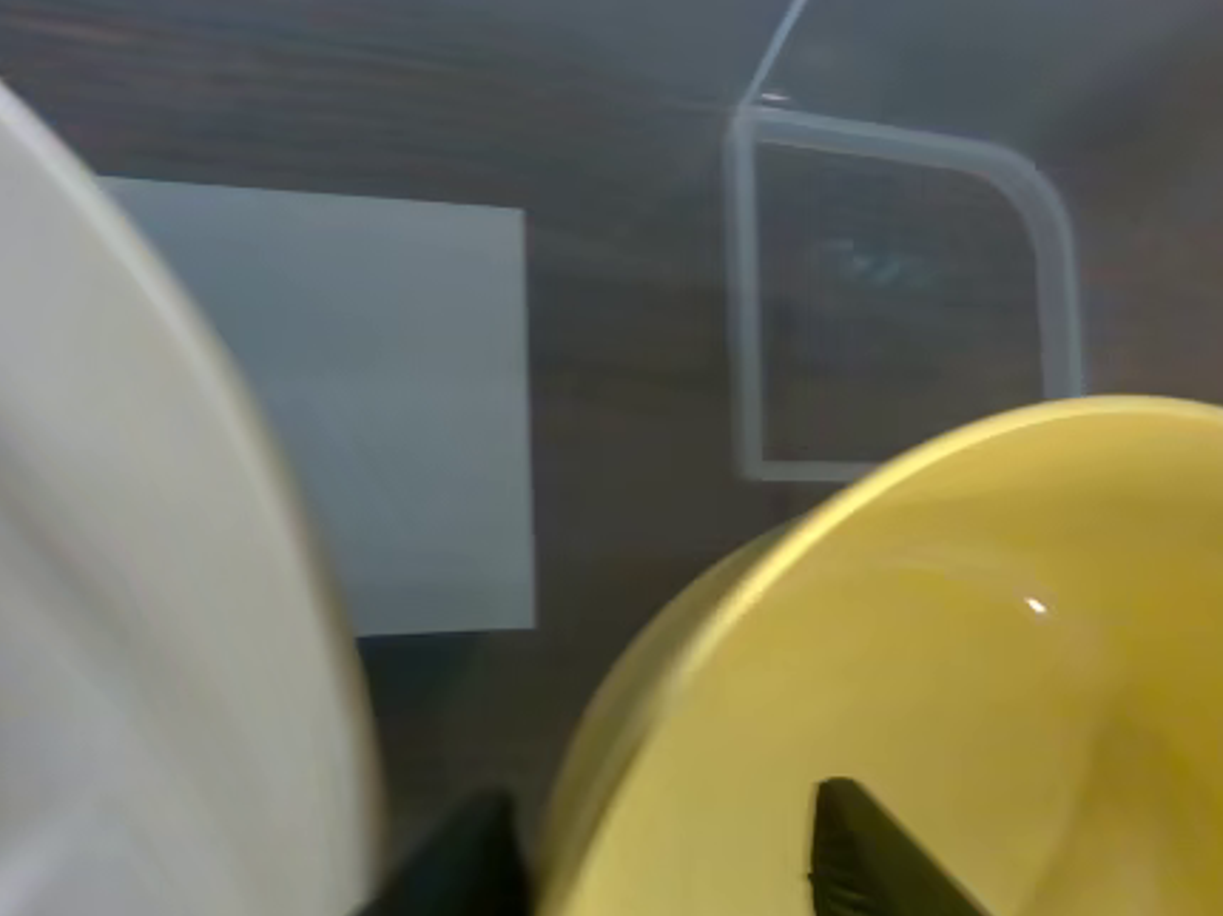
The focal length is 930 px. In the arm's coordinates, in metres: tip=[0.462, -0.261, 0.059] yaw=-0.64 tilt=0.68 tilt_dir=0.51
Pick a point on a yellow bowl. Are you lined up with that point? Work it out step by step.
Yellow bowl: at (1127, 644)
Where the gripper would land, going straight down: (554, 760)
Error right in the picture ≈ 0.069 m
Error up in the picture ≈ 0.020 m
Picture right, in the arm's axes = (cos(yaw), sin(yaw)) = (cos(-0.64), sin(-0.64)) = (0.802, -0.597)
Picture up, in the arm's axes = (-sin(yaw), cos(yaw)) = (0.597, 0.802)
Move = error right × picture right + error up × picture up = 0.069 × (0.802, -0.597) + 0.020 × (0.597, 0.802) = (0.067, -0.025) m
Goal = tip + move = (0.462, -0.261) + (0.067, -0.025) = (0.529, -0.286) m
Distance to move = √(0.067² + (-0.025)²) = 0.072 m
Lined up (within 0.02 m)? 0.072 ≥ 0.02, so no
